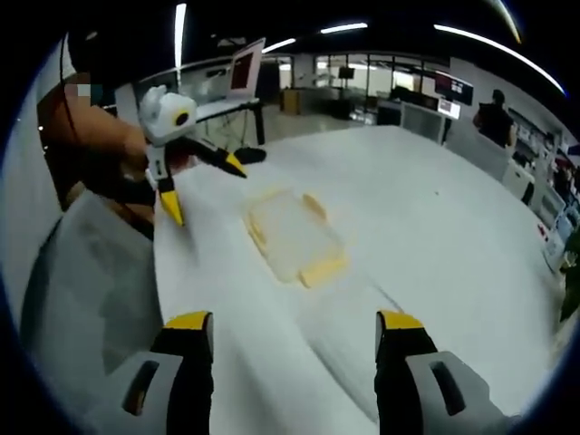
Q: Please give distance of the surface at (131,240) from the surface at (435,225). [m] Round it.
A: roughly 0.56 m
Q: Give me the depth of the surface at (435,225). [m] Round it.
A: roughly 0.30 m
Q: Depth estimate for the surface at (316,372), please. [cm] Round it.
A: roughly 15 cm
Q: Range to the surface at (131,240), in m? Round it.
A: roughly 0.25 m
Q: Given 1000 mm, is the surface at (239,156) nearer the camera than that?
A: yes
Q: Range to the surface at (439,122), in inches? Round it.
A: roughly 46 in
